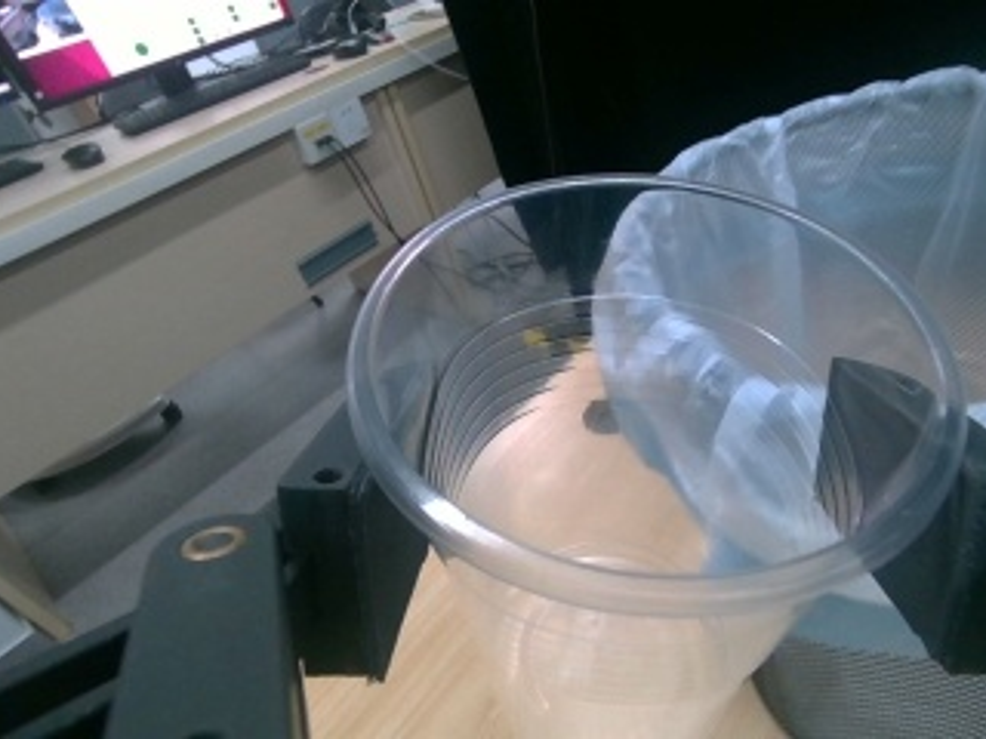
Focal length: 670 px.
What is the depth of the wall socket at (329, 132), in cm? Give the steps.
True span ≈ 16.1 cm
Edges: (301, 147), (364, 115)
Span in pixels = √((364 − 301)² + (147 − 115)²) = 71 px
Depth = focal length × true span / span in pixels = 670 × 16.1 / 71 = 151.9 cm
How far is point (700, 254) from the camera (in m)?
0.135
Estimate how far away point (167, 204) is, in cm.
127.6
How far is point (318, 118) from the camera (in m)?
1.422
